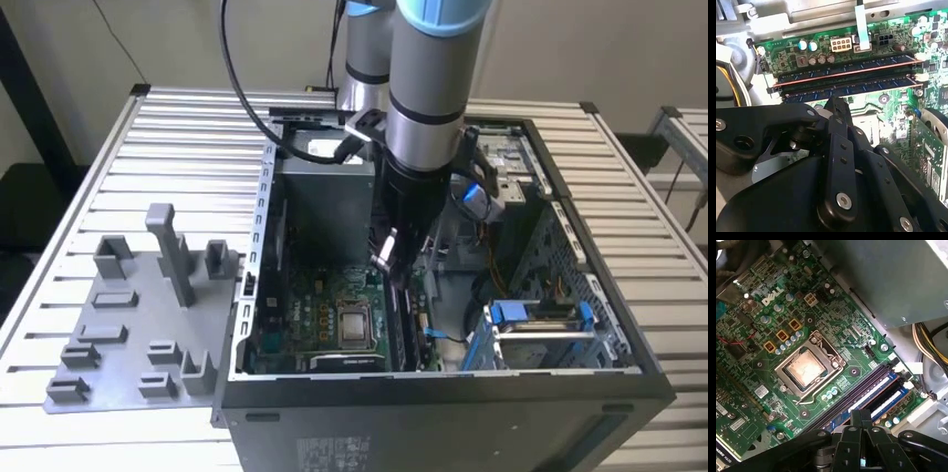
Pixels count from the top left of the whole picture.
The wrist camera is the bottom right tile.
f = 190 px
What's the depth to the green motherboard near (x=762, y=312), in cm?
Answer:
21.3 cm
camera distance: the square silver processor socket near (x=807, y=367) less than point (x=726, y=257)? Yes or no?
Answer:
no
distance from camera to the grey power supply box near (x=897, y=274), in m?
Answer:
0.104 m
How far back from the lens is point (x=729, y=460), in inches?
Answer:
6.1 in
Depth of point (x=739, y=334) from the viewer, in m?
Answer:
0.217 m
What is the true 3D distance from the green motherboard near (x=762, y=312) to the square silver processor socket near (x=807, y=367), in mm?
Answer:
78 mm
